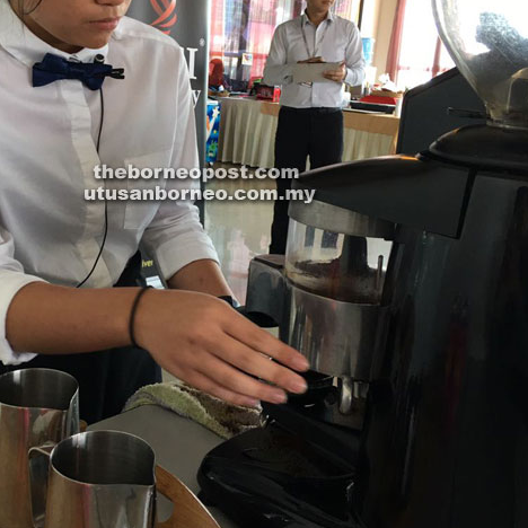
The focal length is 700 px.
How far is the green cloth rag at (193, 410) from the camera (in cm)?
83.9
